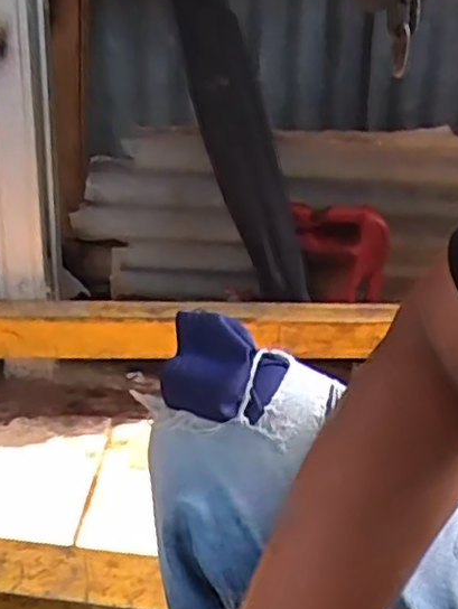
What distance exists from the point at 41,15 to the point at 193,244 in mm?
497

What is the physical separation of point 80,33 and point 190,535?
3.417 ft

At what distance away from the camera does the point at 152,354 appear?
115.7 centimetres

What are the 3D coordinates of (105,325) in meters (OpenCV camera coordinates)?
(-0.188, 0.032, 1.135)

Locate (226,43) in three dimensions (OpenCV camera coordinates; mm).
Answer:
(-2, -427, 1202)

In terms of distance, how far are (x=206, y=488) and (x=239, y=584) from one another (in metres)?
0.057

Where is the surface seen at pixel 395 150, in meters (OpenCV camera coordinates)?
(0.296, -0.273, 1.276)

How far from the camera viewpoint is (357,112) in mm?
1513

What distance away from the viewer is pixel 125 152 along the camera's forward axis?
4.420ft

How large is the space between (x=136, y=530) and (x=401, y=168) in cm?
75.7

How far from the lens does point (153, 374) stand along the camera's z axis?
1292 mm

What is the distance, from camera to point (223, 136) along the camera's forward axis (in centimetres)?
129.6

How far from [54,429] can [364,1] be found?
2.579 ft

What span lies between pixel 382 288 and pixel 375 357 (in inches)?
40.61

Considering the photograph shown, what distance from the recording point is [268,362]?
0.463 metres

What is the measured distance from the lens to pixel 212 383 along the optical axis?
17.45 inches

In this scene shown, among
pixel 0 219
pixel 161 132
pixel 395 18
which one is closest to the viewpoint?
pixel 395 18

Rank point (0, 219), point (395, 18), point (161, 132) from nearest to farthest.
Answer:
point (395, 18), point (0, 219), point (161, 132)

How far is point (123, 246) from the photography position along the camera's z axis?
1482 mm

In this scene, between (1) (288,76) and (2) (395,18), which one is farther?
(1) (288,76)

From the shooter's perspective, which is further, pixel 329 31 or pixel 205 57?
pixel 329 31

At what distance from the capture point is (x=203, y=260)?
1.463 meters

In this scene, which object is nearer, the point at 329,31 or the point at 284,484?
the point at 284,484
